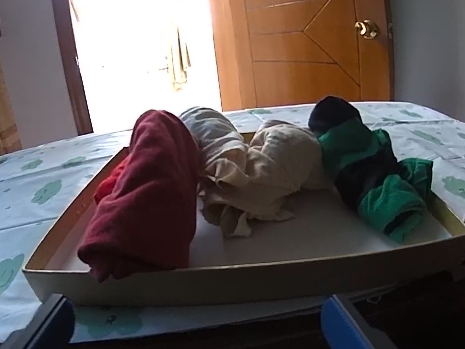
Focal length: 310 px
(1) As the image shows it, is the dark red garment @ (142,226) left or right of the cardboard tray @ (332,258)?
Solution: left
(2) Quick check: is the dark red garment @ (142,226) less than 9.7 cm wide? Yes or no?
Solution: yes
